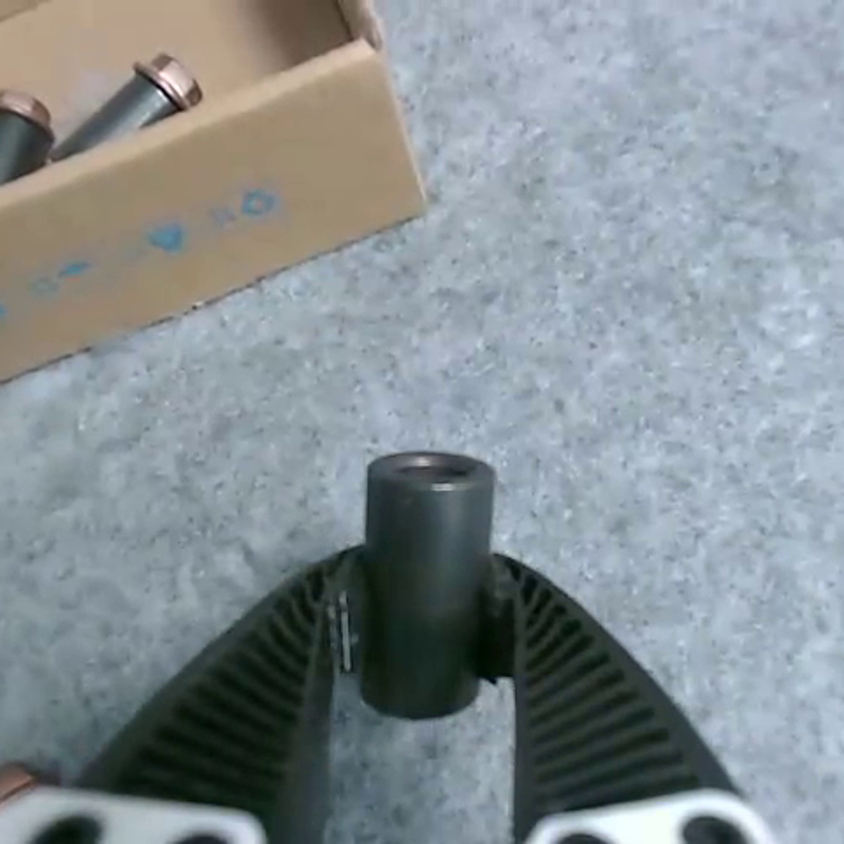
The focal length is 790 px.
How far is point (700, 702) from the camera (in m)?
0.15
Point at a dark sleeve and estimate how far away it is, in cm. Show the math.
Location: (424, 563)
Opposite edges: (425, 718), (430, 453)
Span in the image = sqrt((430 - 425)^2 + (718 - 453)^2) = 265 px
Actual span: about 4.0 cm
Depth = focal length * actual span / span in the image = 790 * 4.0 / 265 = 11.9 cm
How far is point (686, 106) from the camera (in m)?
0.20
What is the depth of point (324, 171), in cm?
18.2
